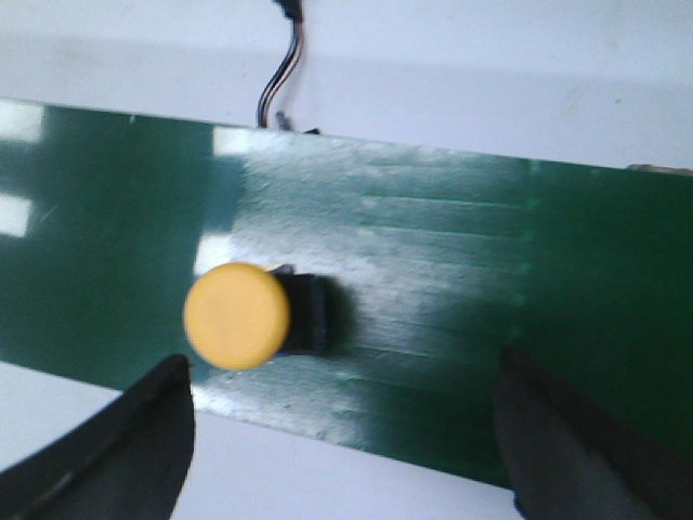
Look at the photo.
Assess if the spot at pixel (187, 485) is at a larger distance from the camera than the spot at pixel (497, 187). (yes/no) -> Yes.
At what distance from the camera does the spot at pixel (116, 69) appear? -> 37.7 cm.
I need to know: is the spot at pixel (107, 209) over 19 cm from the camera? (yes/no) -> Yes.
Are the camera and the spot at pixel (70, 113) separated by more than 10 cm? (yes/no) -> Yes.
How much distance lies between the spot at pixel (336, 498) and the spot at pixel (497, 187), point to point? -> 20.0 cm.
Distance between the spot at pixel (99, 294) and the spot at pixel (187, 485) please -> 13.6 cm.
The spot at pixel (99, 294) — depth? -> 28.1 cm.
